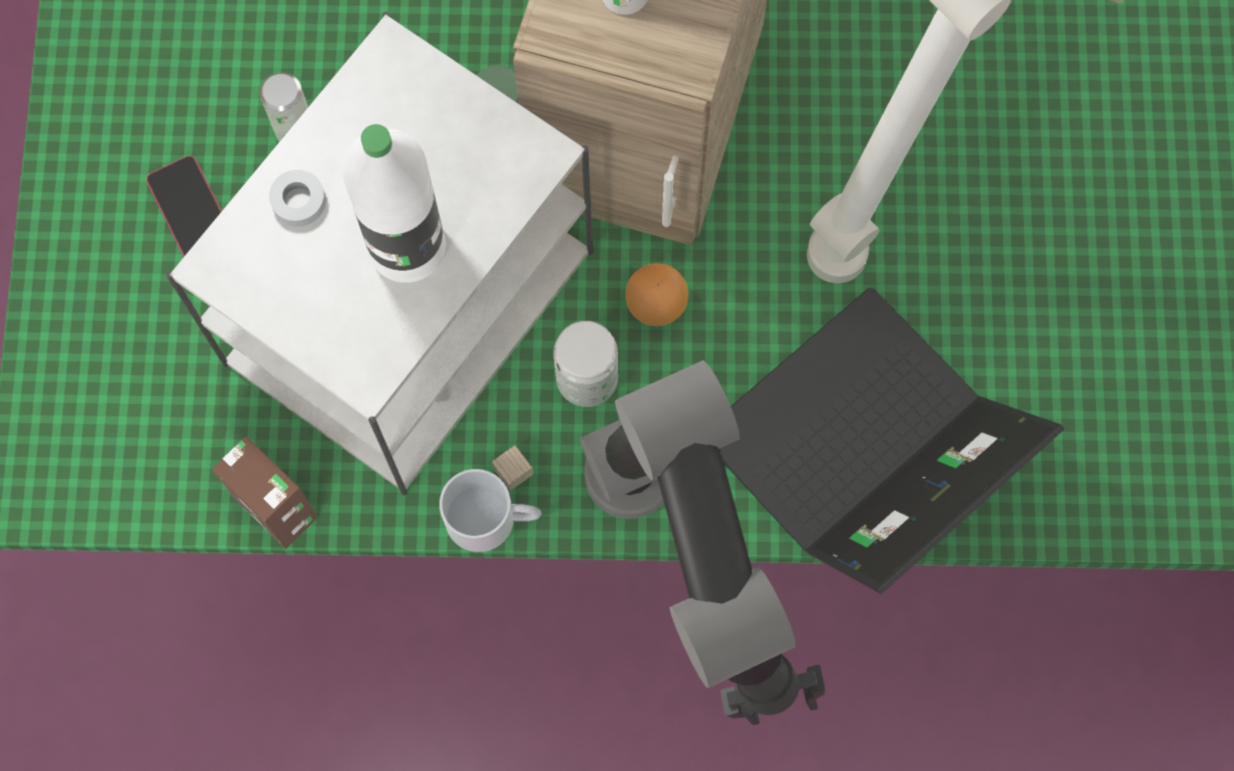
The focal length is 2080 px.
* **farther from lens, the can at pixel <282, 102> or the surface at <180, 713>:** the surface at <180, 713>
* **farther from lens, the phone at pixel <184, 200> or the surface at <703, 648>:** the phone at pixel <184, 200>
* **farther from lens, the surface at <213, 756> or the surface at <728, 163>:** the surface at <213, 756>
